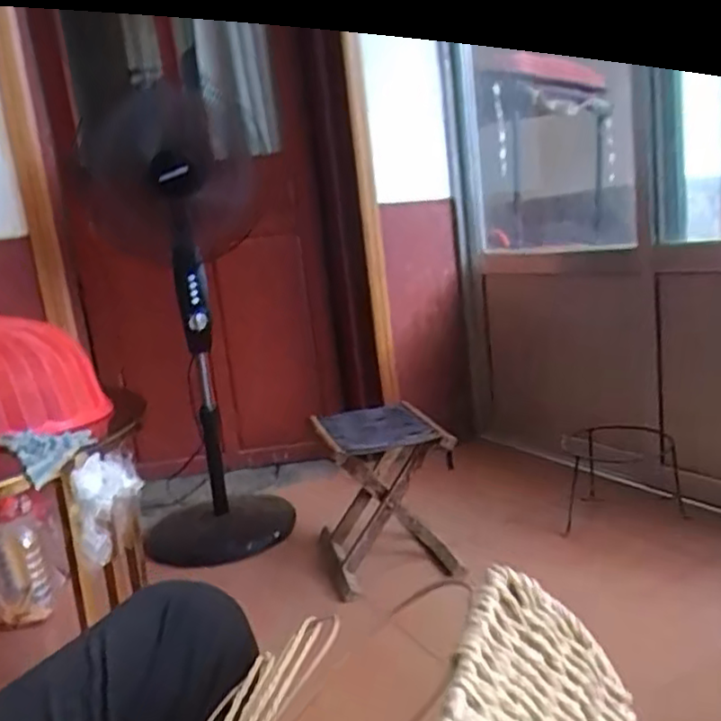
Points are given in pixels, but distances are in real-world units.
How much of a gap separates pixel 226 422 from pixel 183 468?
0.19 meters

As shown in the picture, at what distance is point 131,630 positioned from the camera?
42.9 cm

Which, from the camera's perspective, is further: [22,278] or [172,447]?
[172,447]

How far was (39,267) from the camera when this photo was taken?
55.48 inches

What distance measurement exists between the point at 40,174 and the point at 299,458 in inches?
41.89

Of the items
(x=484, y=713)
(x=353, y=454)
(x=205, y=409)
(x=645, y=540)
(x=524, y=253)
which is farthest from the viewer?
(x=524, y=253)

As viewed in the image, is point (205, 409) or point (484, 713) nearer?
point (484, 713)

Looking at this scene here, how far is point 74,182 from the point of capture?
168.6 centimetres

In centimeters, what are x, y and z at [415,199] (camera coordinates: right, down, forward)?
(15.7, -45.8, 190.0)

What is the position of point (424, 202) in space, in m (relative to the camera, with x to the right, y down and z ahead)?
(0.177, -0.436, 1.849)

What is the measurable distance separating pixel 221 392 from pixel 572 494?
1.10 meters

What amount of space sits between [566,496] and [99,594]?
1079 millimetres

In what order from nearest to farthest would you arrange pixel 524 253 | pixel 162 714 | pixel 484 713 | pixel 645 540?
pixel 484 713 < pixel 162 714 < pixel 645 540 < pixel 524 253

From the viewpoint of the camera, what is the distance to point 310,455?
2028mm

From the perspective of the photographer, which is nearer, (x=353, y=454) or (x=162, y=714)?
(x=162, y=714)

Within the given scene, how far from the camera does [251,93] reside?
1695 mm

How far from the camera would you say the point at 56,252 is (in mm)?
1423

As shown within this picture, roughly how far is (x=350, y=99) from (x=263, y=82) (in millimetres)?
263

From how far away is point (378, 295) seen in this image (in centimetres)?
175.6

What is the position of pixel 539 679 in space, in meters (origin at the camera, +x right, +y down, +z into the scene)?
(0.074, 0.131, 0.275)

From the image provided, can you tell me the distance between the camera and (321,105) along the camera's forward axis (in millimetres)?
1559

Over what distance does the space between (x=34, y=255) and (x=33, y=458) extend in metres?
0.68

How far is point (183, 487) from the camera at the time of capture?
2.02m
